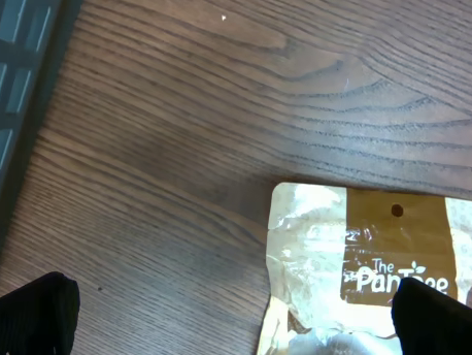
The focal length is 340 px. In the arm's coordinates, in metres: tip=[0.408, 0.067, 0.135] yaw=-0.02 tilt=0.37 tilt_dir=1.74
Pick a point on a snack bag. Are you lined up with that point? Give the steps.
Snack bag: at (357, 239)
Going straight down, the gripper lands at: (245, 203)
Error right in the picture ≈ 0.065 m
Error up in the picture ≈ -0.012 m
Picture right, in the arm's axes = (cos(yaw), sin(yaw)) = (cos(-0.02), sin(-0.02)) = (1.000, -0.020)
Picture up, in the arm's axes = (-sin(yaw), cos(yaw)) = (0.020, 1.000)
Move = error right × picture right + error up × picture up = 0.065 × (1.000, -0.020) + (-0.012) × (0.020, 1.000) = (0.065, -0.013) m
Goal = tip + move = (0.408, 0.067) + (0.065, -0.013) = (0.473, 0.054) m
Distance to move = √(0.065² + (-0.013)²) = 0.066 m
Lined up (within 0.02 m)? 0.066 ≥ 0.02, so no
